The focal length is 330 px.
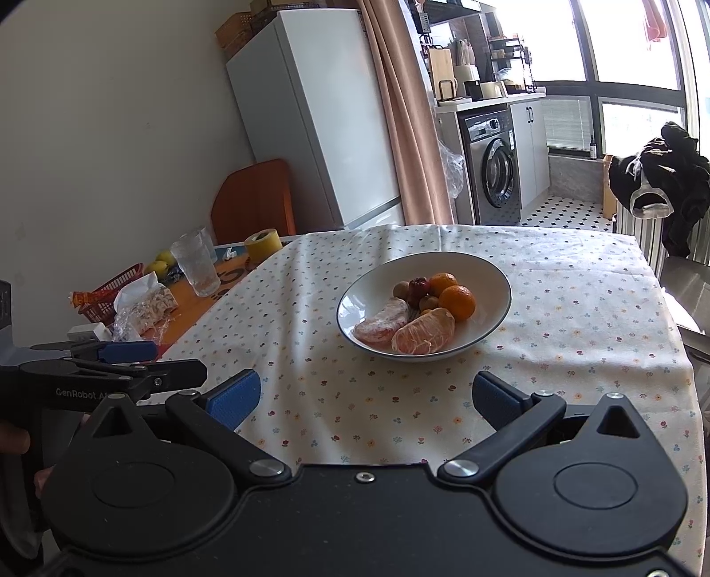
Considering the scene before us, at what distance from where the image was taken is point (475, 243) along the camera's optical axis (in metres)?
0.538

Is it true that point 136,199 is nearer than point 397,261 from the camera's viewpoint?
No

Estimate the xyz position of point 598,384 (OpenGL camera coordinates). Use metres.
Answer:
(0.220, -0.085, -0.247)

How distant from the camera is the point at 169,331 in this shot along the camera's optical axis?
21.44 inches

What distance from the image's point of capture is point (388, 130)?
1229mm

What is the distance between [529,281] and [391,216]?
1002mm

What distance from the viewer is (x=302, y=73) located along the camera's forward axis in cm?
92.5

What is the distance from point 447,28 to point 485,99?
1.267m

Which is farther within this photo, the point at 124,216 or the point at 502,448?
the point at 124,216

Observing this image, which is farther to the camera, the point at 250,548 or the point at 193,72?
the point at 193,72

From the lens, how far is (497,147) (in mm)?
1727

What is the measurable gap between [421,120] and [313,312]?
1.111 m

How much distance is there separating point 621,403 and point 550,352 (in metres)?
0.262

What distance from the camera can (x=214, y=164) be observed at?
131.1cm

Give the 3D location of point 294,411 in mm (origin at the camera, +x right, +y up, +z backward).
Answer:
(-73, -122, -323)

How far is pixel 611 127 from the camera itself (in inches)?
71.10

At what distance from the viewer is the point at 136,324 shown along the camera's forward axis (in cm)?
53.9
